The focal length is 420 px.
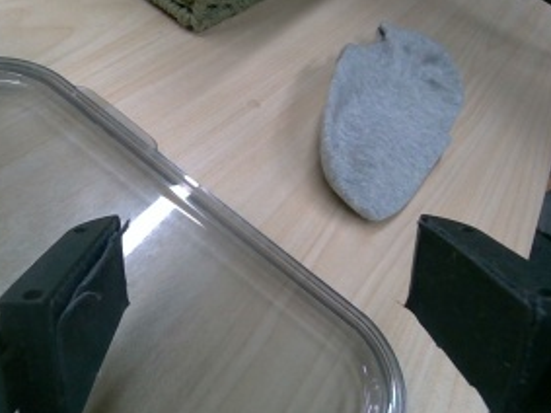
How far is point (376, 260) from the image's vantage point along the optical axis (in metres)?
0.18

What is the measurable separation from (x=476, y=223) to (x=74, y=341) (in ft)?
0.67

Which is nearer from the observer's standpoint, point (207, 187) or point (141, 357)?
point (141, 357)

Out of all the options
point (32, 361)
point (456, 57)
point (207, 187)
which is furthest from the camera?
point (456, 57)

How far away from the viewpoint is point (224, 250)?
0.508 feet

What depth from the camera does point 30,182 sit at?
139 mm

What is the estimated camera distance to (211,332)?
136mm

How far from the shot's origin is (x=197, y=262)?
0.15 meters

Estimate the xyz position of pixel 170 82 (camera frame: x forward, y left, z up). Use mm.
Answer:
(195, 50, 58)

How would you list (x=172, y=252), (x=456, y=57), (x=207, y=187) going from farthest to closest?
(x=456, y=57)
(x=207, y=187)
(x=172, y=252)

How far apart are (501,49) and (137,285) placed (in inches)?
13.43

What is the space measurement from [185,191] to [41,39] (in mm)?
99

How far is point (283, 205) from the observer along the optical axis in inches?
7.05

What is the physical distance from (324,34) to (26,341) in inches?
9.96

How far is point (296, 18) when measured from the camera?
267 millimetres

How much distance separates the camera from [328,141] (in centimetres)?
18.9

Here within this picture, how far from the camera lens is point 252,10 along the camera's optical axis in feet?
0.83

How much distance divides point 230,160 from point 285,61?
0.09 m

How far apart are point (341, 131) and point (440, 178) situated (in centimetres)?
5.9

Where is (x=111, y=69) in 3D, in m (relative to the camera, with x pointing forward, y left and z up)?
(0.186, 0.075, 0.062)

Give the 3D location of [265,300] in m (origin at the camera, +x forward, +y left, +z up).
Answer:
(0.150, 0.004, -0.034)

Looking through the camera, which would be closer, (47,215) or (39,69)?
(47,215)

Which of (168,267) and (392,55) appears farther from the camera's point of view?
(392,55)
